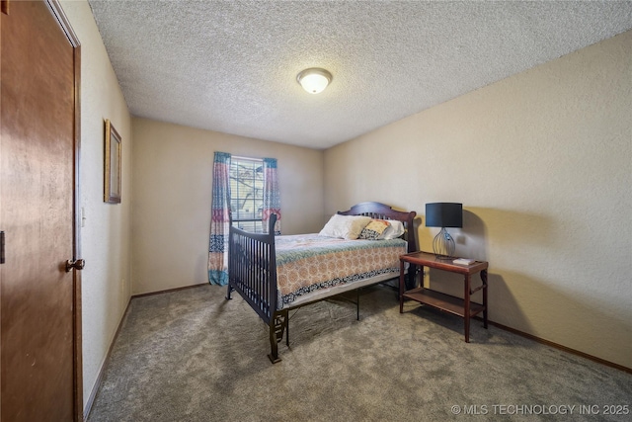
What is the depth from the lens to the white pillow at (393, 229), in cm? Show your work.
Edges: (378, 239), (402, 222)
True size across the view ~ 39.6 cm
Apparent size = sqrt((402 - 378)**2 + (239 - 222)**2) = 29 px
Focal length ~ 230 px
Distance = focal length * true size / apparent size = 230 * 39.6 / 29 = 314.1 cm
